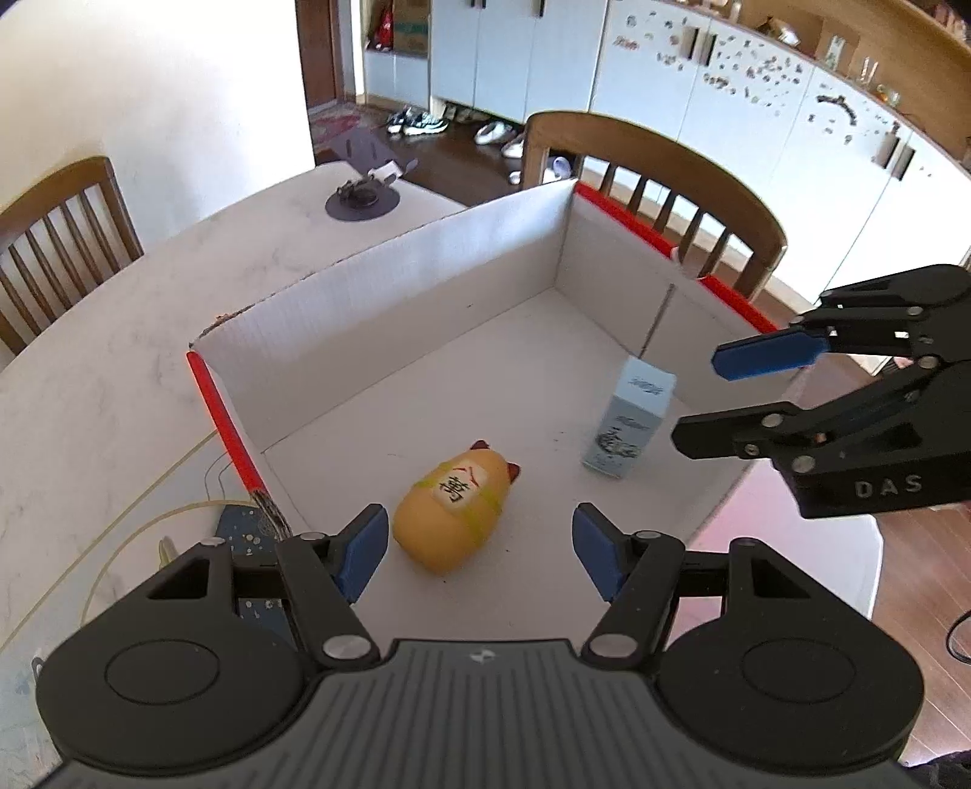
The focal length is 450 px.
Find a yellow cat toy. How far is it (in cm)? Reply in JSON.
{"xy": [453, 516], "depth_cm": 22.0}
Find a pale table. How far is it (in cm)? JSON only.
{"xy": [110, 340], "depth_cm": 32.8}
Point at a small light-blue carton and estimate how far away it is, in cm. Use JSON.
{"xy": [632, 425], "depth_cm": 24.6}
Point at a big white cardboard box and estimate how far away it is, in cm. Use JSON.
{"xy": [389, 316], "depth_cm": 28.0}
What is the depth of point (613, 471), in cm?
28.3
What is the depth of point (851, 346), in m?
0.146
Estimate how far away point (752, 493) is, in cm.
28.8
